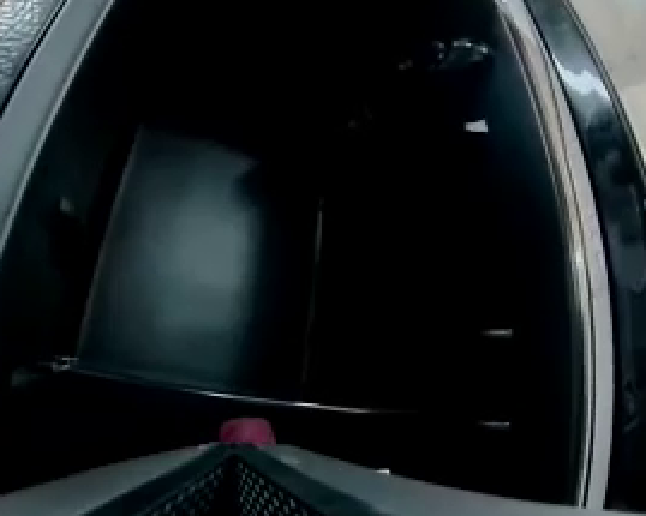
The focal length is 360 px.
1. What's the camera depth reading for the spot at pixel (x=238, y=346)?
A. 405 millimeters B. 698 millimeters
A. 405 millimeters
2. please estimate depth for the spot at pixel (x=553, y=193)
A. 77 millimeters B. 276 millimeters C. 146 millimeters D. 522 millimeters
B. 276 millimeters
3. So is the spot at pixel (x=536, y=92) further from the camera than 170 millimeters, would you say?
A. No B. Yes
B. Yes
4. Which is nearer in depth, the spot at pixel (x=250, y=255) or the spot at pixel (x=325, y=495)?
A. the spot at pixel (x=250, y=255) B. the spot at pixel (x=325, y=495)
B. the spot at pixel (x=325, y=495)
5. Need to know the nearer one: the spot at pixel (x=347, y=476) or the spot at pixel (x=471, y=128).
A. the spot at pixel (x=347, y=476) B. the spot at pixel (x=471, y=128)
A. the spot at pixel (x=347, y=476)
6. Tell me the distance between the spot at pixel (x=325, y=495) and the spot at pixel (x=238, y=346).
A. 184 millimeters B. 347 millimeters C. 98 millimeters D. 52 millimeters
B. 347 millimeters
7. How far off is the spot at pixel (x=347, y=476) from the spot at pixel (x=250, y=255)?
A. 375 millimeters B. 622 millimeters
A. 375 millimeters
